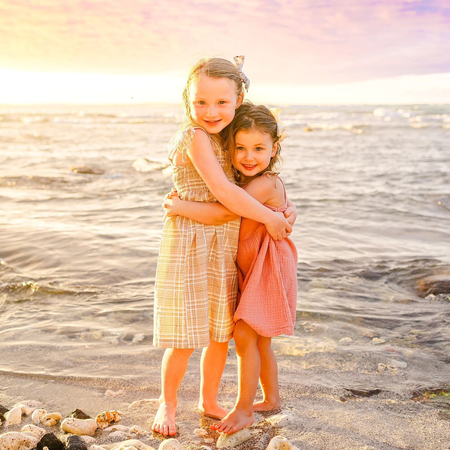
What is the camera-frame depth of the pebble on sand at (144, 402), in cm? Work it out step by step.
Edge pixels: (129, 404), (158, 400)
Physical size across the line of sight ≈ 17.8 cm
Size in pixels = √((158 - 129)² + (404 - 400)²) = 29 px
Focal length ≈ 480 px
Depth = focal length · physical size / size in pixels = 480 · 17.8 / 29 = 294.6 cm
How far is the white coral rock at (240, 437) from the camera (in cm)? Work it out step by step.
Edge pixels: (216, 441), (258, 433)
Physical size across the line of sight ≈ 22.1 cm
Size in pixels = √((258 - 216)² + (441 - 433)²) = 43 px
Depth = focal length · physical size / size in pixels = 480 · 22.1 / 43 = 246.7 cm
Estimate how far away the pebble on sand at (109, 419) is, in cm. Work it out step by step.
Edge pixels: (97, 426), (122, 413)
Physical size across the line of sight ≈ 14.7 cm
Size in pixels = √((122 - 97)² + (426 - 413)²) = 28 px
Depth = focal length · physical size / size in pixels = 480 · 14.7 / 28 = 252.0 cm
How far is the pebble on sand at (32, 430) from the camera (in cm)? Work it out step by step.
Edge pixels: (22, 426), (45, 433)
Physical size across the line of sight ≈ 11.6 cm
Size in pixels = √((45 - 22)² + (433 - 426)²) = 24 px
Depth = focal length · physical size / size in pixels = 480 · 11.6 / 24 = 232.0 cm
